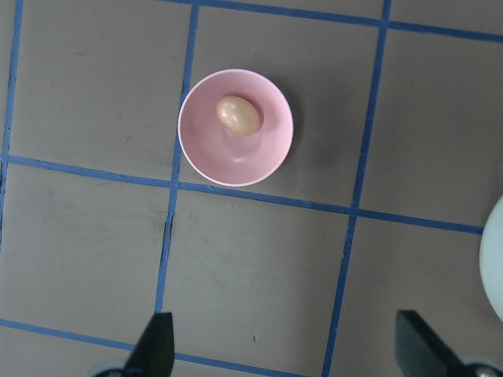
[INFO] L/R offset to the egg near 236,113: Left by 1.3 inches
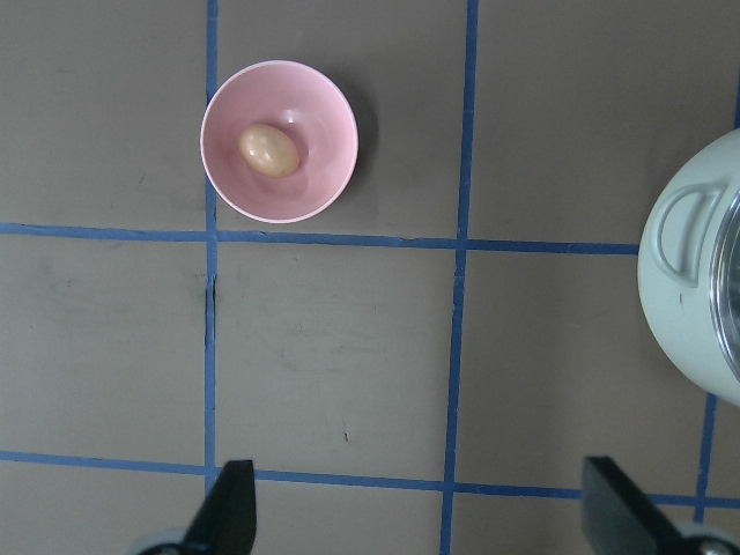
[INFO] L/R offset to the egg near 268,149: Left by 4.2 inches
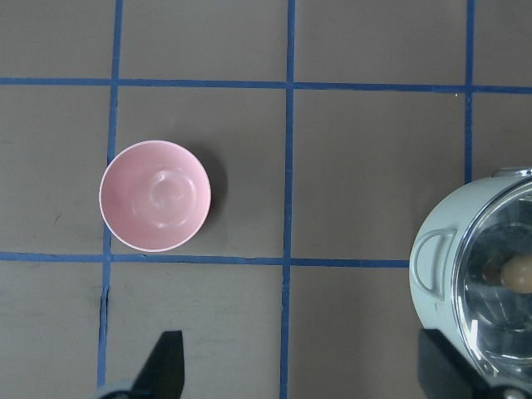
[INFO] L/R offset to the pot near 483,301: Right by 9.6 inches
